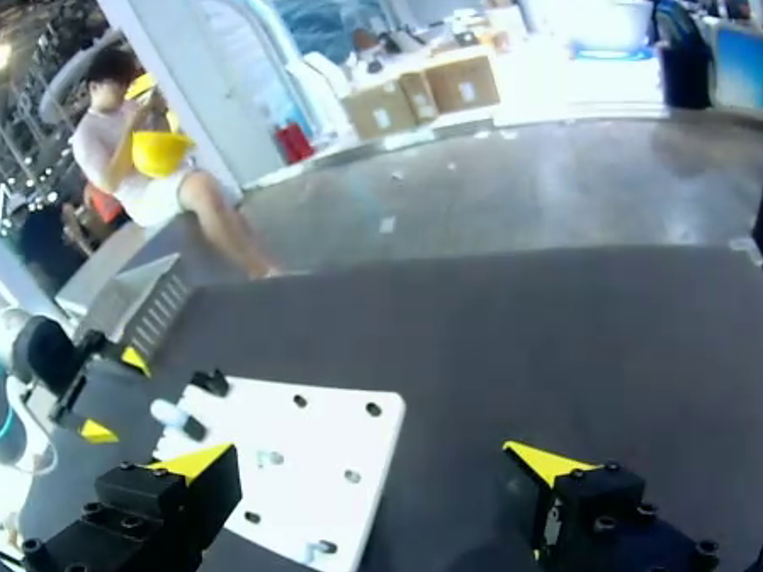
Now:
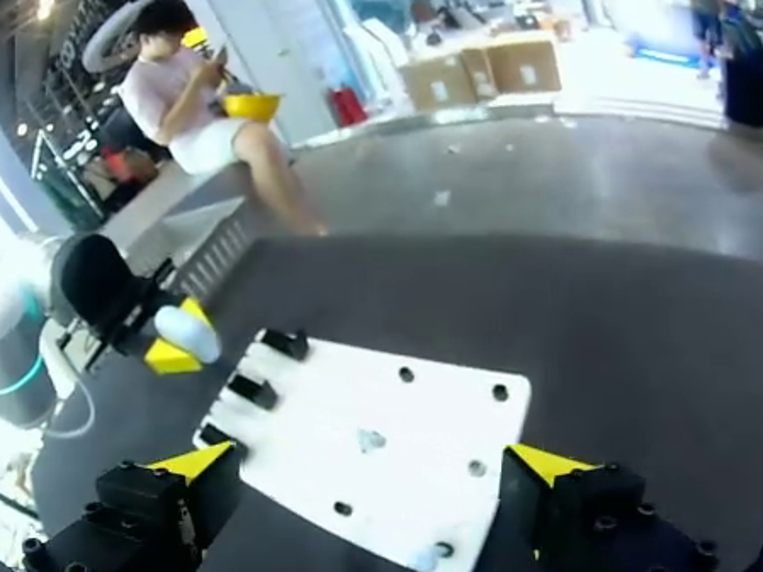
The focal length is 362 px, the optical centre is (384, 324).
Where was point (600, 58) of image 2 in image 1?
[540, 65]
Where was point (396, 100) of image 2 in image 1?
[341, 132]
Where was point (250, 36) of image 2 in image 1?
[196, 80]
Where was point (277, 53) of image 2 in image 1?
[224, 95]
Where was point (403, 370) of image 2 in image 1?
[297, 397]
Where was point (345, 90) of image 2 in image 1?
[291, 127]
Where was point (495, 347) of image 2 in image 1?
[378, 370]
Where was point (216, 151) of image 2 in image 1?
[164, 203]
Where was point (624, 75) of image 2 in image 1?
[564, 79]
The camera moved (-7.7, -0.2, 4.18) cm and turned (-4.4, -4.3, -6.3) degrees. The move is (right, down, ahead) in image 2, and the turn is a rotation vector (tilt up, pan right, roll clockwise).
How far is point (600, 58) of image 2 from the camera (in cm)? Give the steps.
Same point in image 1: (540, 65)
Lens distortion: too large to triangulate
Estimated depth ≈ 242.3 cm
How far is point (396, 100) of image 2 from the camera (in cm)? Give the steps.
Same point in image 1: (341, 132)
Lens distortion: too large to triangulate
Estimated depth ≈ 299.0 cm
